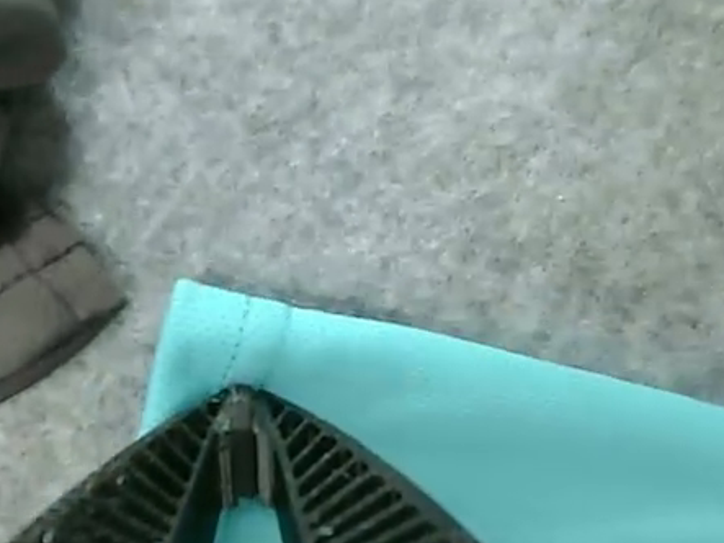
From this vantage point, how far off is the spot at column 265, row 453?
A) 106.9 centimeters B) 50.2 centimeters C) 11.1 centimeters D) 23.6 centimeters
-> C)
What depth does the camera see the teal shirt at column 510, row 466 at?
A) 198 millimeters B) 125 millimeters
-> B)
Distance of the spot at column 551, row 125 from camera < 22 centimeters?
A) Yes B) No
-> A)
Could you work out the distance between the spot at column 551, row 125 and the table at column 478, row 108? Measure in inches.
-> 0.5 inches
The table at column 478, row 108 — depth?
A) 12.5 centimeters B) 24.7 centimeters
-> A)
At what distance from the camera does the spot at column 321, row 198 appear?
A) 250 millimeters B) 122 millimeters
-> B)
